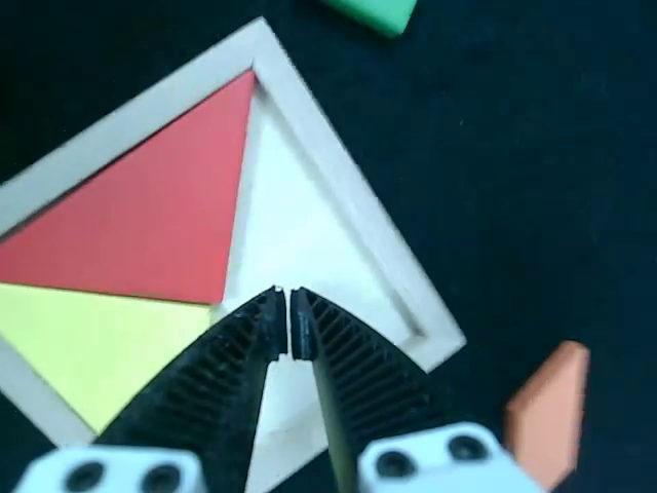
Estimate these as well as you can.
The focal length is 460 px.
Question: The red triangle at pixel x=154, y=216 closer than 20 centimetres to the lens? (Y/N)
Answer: Y

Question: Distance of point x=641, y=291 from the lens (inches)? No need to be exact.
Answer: roughly 7 inches

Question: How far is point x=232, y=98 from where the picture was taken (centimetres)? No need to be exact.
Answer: roughly 14 centimetres

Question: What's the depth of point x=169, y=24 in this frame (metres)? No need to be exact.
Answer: roughly 0.13 metres

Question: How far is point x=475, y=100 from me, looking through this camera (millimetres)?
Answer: roughly 155 millimetres

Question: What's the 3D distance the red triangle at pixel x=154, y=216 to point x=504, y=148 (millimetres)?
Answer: roughly 116 millimetres

